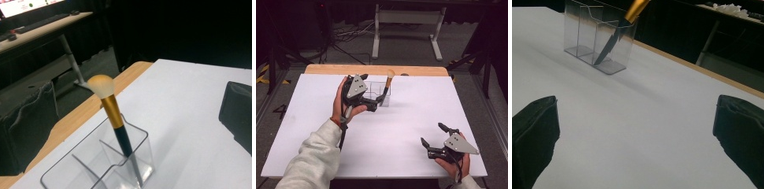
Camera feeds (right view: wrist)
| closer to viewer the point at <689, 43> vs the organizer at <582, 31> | organizer at <582, 31> |
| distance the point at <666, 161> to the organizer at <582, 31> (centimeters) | 25.5 |
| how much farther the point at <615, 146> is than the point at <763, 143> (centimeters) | 13.1 |
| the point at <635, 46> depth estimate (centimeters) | 49.6 |
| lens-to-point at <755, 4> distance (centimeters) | 139.8 |
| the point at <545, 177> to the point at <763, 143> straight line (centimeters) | 15.6 |
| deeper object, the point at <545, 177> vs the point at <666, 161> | point at <666, 161> |
